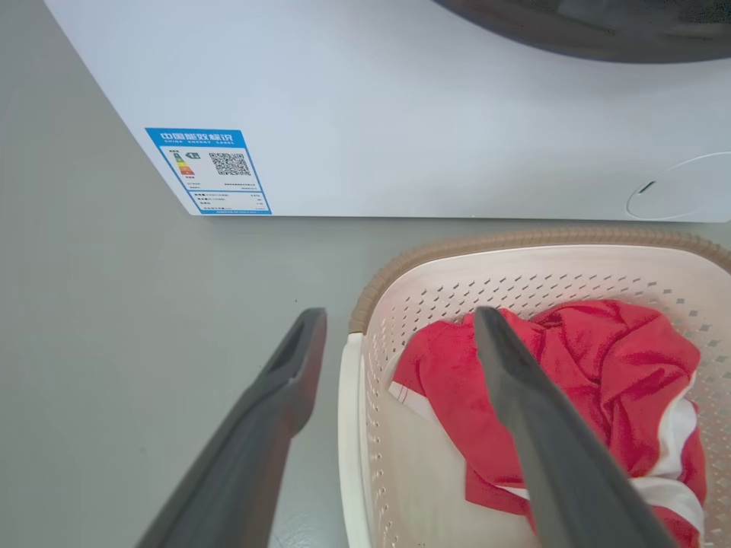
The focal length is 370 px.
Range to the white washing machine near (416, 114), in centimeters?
Approximately 27.5 centimeters.
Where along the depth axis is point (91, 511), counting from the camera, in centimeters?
32.0 centimeters from the camera.
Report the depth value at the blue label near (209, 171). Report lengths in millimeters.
It's about 358 millimeters away.
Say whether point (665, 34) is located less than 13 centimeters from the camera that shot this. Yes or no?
No.
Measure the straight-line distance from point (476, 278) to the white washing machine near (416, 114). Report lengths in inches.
I'd say 5.5 inches.
